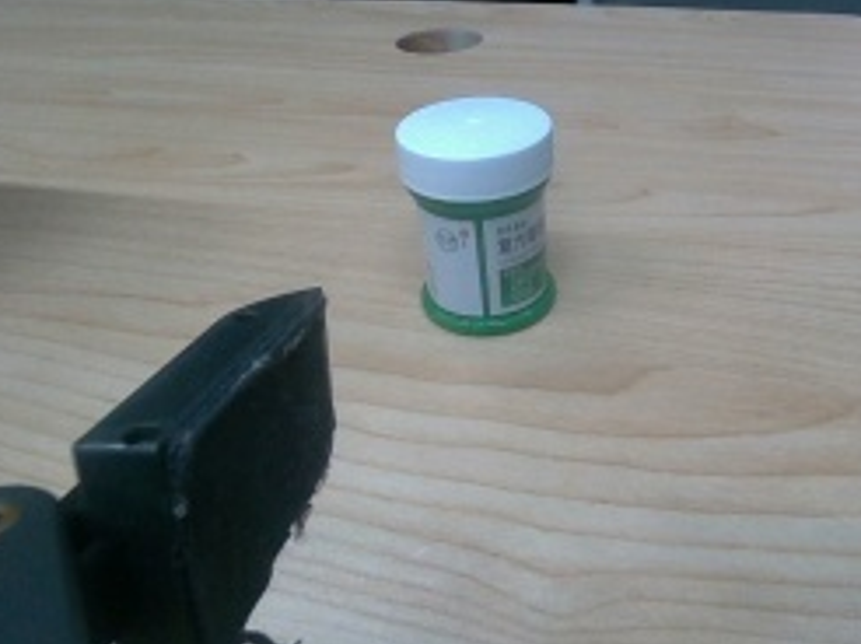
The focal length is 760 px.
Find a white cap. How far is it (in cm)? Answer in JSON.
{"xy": [474, 141], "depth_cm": 18.8}
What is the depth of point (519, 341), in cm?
21.0
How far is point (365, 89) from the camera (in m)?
0.374
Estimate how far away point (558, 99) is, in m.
0.356
